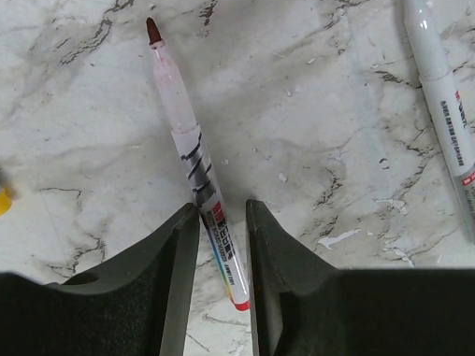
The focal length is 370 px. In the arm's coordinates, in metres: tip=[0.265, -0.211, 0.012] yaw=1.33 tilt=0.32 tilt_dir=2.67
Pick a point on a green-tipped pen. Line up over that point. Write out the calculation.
Green-tipped pen: pixel (445, 112)
Where the gripper would land: (221, 208)
Error right in the image ≈ 0.076 m
Error up in the image ≈ 0.043 m
Image right, in the arm's axes = (cos(yaw), sin(yaw)) = (cos(1.33), sin(1.33)) = (0.238, 0.971)
Image up, in the arm's axes = (-sin(yaw), cos(yaw)) = (-0.971, 0.238)
Move = error right × image right + error up × image up = 0.076 × (0.238, 0.971) + 0.043 × (-0.971, 0.238) = (-0.024, 0.084) m
Target = tip + move = (0.265, -0.211) + (-0.024, 0.084) = (0.241, -0.127) m
Length of the move = √((-0.024)² + 0.084²) = 0.087 m
Lined up already (within 0.02 m)? 0.087 ≥ 0.02, so no
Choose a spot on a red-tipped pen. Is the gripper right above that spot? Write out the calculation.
Red-tipped pen: pixel (181, 135)
Where the gripper would land: (221, 208)
Error right in the image ≈ -0.013 m
Error up in the image ≈ 0.037 m
Image right, in the arm's axes = (cos(yaw), sin(yaw)) = (cos(1.33), sin(1.33)) = (0.238, 0.971)
Image up, in the arm's axes = (-sin(yaw), cos(yaw)) = (-0.971, 0.238)
Move = error right × image right + error up × image up = -0.013 × (0.238, 0.971) + 0.037 × (-0.971, 0.238) = (-0.039, -0.004) m
Target = tip + move = (0.265, -0.211) + (-0.039, -0.004) = (0.226, -0.215) m
Length of the move = √((-0.039)² + (-0.004)²) = 0.039 m
Lined up (within 0.02 m)? 0.039 ≥ 0.02, so no
